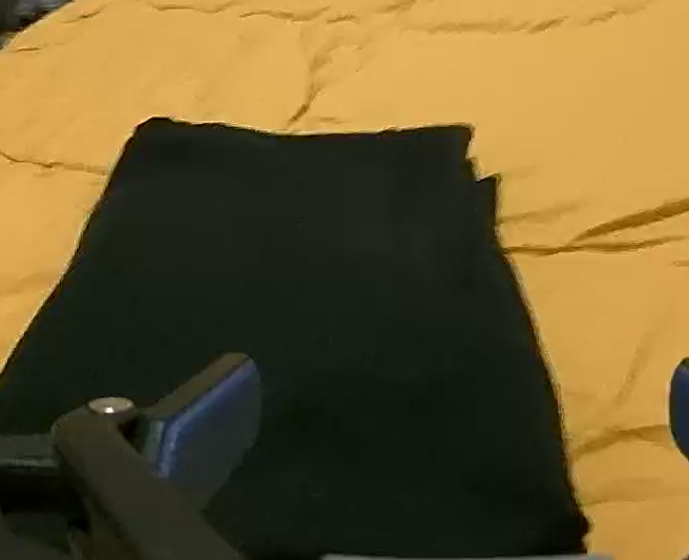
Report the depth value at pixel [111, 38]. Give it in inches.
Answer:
Estimated at 31.3 in.
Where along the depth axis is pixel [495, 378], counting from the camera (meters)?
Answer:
Roughly 0.310 m.
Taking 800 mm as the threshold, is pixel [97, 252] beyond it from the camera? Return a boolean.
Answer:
false
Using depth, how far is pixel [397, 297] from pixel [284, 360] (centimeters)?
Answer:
About 6.1 cm apart.
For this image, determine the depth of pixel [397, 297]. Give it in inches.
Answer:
It's roughly 14.4 in from the lens.
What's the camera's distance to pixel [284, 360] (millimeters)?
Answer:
I'd estimate 350 mm.
